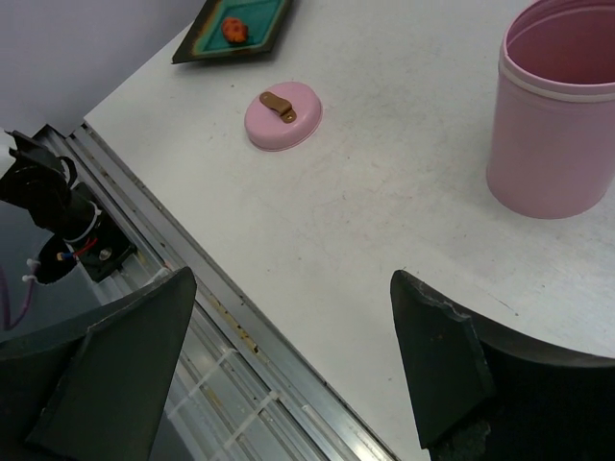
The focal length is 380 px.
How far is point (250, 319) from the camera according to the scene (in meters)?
0.405

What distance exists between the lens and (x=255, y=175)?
1.625 ft

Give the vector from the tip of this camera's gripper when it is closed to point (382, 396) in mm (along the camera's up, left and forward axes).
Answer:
(-122, -71, 175)

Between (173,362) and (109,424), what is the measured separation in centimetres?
4.1

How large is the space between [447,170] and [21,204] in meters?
0.492

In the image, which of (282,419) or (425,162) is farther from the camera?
(425,162)

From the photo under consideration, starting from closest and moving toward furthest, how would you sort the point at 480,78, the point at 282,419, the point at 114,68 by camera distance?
the point at 282,419, the point at 480,78, the point at 114,68

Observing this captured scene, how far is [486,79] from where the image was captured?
446 mm

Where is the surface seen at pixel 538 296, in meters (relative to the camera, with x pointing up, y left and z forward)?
(-0.052, -0.199, 0.321)

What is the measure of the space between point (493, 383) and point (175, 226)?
48.9 cm

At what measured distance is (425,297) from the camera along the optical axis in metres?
0.112

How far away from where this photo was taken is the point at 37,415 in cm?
6.4

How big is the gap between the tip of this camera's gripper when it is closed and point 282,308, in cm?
25.2

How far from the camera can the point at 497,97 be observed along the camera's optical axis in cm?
29.3

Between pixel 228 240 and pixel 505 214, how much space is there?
30.6 cm

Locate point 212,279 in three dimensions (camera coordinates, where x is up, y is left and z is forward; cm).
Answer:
(-5.2, 11.2, 44.6)

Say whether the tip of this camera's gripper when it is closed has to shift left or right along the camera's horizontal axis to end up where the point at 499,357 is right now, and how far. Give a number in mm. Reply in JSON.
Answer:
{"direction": "right", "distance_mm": 42}

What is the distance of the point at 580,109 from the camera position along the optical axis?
23.7 cm

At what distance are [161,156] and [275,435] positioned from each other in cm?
43.4

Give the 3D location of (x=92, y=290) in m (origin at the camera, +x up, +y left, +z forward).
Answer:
(-0.072, 0.286, 0.496)

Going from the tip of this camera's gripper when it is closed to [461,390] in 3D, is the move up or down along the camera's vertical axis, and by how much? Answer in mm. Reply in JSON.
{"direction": "down", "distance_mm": 18}

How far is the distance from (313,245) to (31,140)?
1.234ft

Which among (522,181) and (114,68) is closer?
(522,181)

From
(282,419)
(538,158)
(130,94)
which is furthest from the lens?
(130,94)

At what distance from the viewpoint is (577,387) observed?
49 millimetres

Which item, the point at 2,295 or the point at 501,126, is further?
the point at 2,295

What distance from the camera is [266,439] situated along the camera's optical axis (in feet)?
1.120
